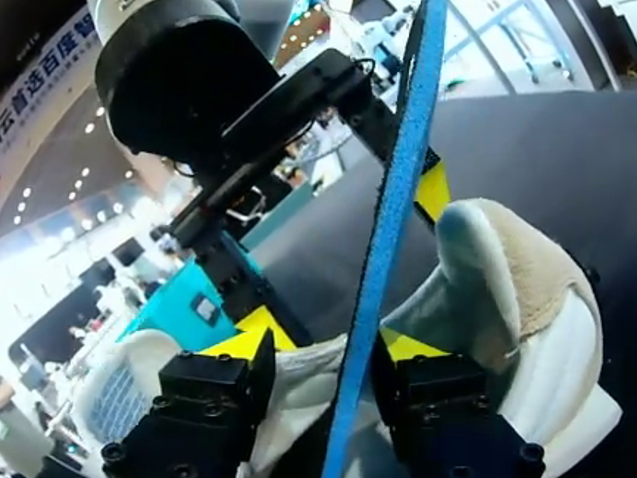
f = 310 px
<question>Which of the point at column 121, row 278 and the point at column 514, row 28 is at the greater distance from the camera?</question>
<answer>the point at column 121, row 278</answer>
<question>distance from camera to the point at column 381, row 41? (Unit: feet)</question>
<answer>8.3 feet</answer>
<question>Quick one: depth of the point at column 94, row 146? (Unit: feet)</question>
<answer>17.7 feet</answer>
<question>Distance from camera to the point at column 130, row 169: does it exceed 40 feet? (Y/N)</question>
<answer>N</answer>
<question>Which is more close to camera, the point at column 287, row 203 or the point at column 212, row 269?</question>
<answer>the point at column 212, row 269</answer>
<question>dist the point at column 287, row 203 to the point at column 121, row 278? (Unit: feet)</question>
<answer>16.6 feet</answer>
